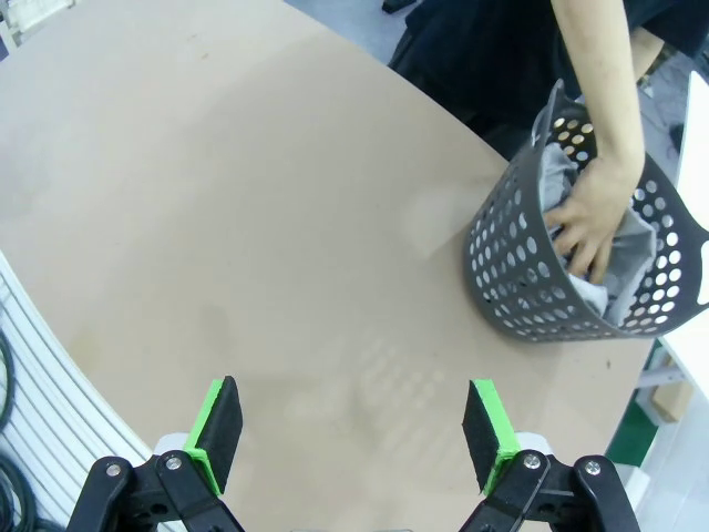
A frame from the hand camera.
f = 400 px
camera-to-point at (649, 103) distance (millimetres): 2046
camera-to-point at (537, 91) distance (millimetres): 511
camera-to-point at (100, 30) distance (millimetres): 498
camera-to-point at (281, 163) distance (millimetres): 486
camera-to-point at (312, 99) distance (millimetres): 524
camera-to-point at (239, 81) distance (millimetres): 511
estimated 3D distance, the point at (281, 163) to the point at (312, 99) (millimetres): 118
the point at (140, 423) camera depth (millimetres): 369
